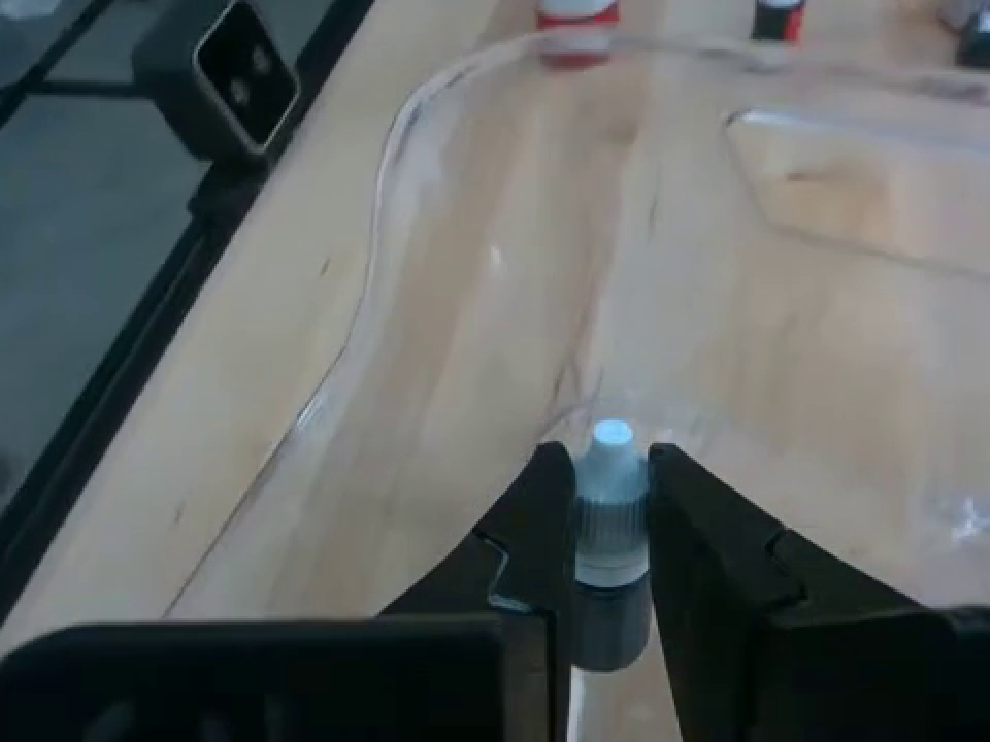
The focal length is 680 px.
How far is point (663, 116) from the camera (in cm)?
25.9
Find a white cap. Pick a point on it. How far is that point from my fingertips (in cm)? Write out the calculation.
Where the fingertips would meet: pixel (622, 483), depth ≈ 10.9 cm
White cap: pixel (609, 466), depth ≈ 9.7 cm
Ahead = object depth - fingertip depth = 9.7 - 10.9 = -1.2 cm
Right of the fingertips ≈ -0.3 cm
Down from the fingertips ≈ -0.4 cm
Straight-line distance = √(ahead² + right² + down²) = √((-1.2)² + (-0.3)² + (-0.4)²) = 1.3 cm
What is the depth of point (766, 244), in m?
0.222
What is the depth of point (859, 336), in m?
0.200
